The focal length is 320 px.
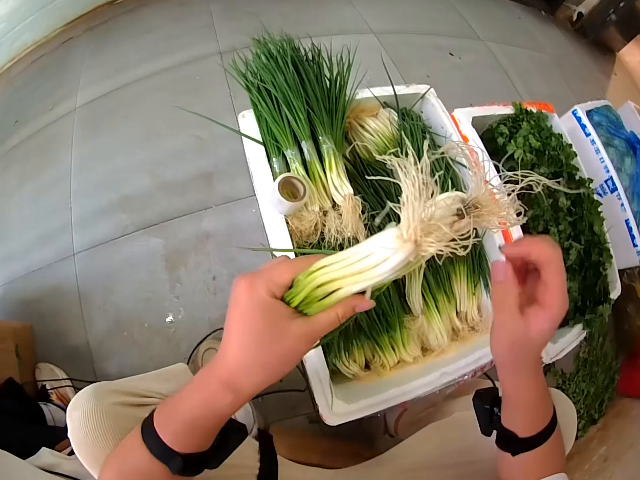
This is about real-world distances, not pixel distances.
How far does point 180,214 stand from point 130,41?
0.857 m

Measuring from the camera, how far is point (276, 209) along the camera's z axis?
0.523 m

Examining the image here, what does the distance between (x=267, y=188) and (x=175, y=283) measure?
0.420 m

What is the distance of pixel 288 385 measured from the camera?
0.729 metres

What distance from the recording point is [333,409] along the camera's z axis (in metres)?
0.454

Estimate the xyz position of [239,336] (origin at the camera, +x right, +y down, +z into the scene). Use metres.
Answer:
(-0.059, 0.071, 0.220)

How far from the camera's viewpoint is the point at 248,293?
0.730 ft

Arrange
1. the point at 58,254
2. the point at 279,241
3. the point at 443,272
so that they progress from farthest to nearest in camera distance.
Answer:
the point at 58,254
the point at 443,272
the point at 279,241

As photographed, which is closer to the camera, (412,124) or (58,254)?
(412,124)

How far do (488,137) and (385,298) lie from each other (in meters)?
0.558

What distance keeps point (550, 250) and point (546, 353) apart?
0.519 meters

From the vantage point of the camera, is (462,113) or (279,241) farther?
(462,113)

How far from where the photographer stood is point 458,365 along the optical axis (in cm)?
50.2

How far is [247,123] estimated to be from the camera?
561mm

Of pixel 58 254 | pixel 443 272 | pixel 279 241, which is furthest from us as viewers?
pixel 58 254

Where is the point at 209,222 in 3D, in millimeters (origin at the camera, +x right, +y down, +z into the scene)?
(-295, -51, 811)

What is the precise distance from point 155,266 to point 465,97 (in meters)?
1.203

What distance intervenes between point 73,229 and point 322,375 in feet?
2.797

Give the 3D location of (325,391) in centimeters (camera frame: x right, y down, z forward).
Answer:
(1.1, 24.1, 46.2)

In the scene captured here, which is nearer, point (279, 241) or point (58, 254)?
point (279, 241)

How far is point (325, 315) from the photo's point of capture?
232 millimetres

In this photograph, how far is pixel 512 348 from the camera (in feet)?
0.697

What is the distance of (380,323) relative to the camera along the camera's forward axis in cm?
54.9
